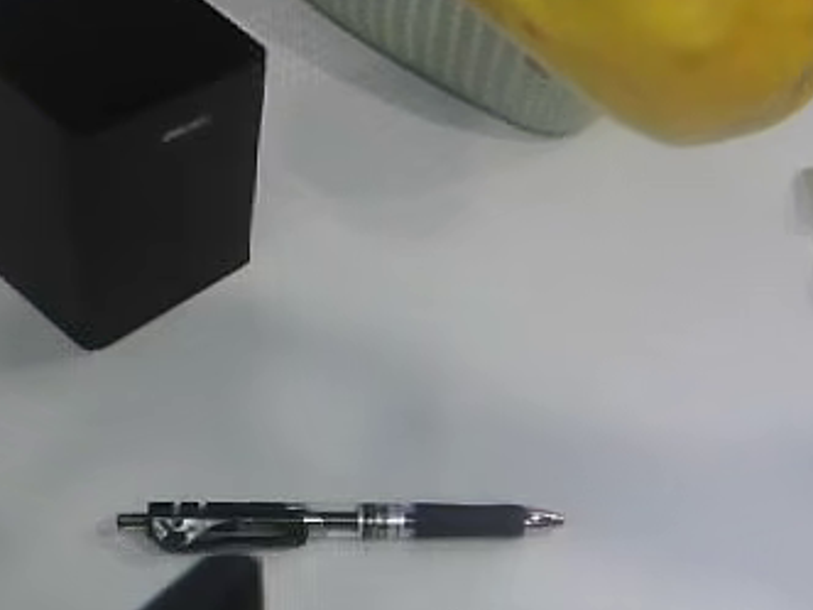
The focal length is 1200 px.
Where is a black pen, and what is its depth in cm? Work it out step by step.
Pixel: (179, 525)
Edge pixels: (118, 526), (554, 526)
Size in the image = 554 - 118 = 436 px
Real size ≈ 14.3 cm
Depth = focal length · real size / size in the image = 1200 · 14.3 / 436 = 39.4 cm
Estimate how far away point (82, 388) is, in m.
0.41
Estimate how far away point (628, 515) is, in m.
0.44
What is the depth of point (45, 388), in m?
0.41
